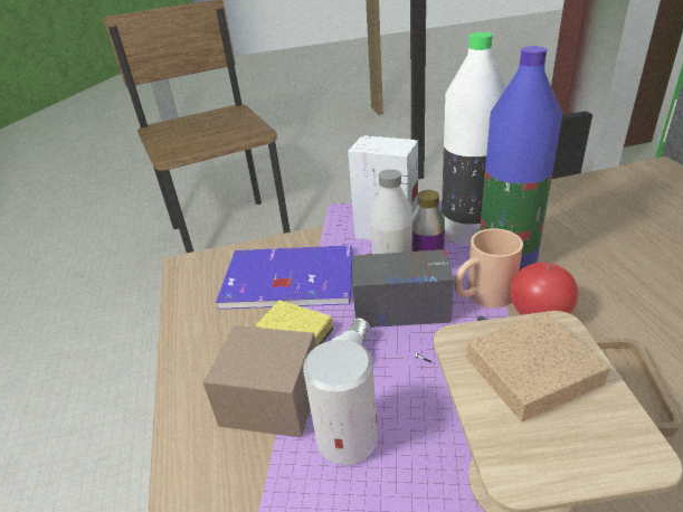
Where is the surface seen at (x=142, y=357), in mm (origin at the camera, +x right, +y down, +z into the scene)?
(-624, 317, 1620)

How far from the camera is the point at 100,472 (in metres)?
1.296

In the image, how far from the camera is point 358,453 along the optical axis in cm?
51.8

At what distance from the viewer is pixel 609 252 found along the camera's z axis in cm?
78.8

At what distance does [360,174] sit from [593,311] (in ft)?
1.263

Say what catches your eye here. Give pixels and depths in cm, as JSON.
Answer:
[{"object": "book", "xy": [287, 277], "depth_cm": 78.1}, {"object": "bottle", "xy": [428, 223], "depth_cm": 71.7}, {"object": "can", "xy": [342, 400], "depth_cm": 46.8}]

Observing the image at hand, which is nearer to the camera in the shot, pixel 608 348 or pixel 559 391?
pixel 559 391

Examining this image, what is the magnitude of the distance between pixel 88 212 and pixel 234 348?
2171 mm

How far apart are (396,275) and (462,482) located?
25.8 cm

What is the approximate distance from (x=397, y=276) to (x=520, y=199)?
0.196 meters

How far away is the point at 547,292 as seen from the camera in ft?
2.055

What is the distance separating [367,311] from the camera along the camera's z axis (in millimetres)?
678

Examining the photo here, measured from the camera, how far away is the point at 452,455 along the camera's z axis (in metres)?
0.529

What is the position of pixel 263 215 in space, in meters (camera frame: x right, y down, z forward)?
(-0.347, -0.181, 2.289)

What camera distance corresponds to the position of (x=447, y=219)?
0.831m

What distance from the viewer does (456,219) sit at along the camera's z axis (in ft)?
2.676

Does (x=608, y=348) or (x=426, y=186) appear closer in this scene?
(x=608, y=348)

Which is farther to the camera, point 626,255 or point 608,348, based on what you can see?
point 626,255
